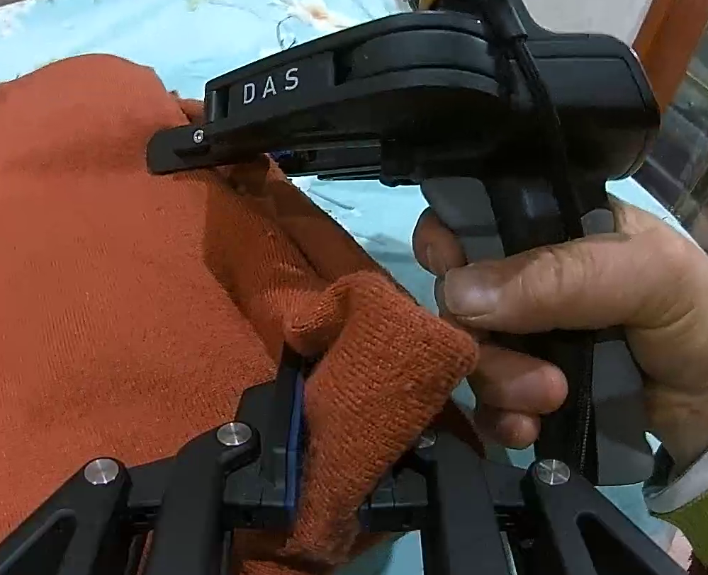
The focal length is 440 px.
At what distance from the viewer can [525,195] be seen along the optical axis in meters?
0.12

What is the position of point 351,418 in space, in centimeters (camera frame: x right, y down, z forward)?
(0.0, 2.3, 7.6)

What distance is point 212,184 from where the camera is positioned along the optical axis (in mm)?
151

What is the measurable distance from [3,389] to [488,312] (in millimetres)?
141

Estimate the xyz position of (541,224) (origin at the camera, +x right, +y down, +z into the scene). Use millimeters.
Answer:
(53, -16, 114)

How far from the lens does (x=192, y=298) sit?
13.0 centimetres

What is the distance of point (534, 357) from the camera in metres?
0.12

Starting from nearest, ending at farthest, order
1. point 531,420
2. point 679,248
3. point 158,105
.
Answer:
1. point 679,248
2. point 531,420
3. point 158,105

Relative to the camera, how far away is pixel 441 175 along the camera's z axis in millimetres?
124

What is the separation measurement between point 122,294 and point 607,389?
0.15 metres

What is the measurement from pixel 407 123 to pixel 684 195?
204.1 cm

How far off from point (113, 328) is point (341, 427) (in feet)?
0.26

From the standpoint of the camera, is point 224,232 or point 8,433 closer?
point 8,433

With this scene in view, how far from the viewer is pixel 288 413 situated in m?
0.08

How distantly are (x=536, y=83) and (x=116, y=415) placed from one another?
0.14 metres

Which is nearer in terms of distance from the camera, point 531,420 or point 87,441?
point 87,441

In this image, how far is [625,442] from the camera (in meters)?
0.11

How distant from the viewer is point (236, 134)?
10.7 centimetres

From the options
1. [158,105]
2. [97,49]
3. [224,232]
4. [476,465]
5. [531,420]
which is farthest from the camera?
[97,49]

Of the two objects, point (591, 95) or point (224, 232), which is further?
point (224, 232)

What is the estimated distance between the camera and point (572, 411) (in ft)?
0.38

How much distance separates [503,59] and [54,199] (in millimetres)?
159

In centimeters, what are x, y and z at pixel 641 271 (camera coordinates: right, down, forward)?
(7.3, -0.2, 9.4)
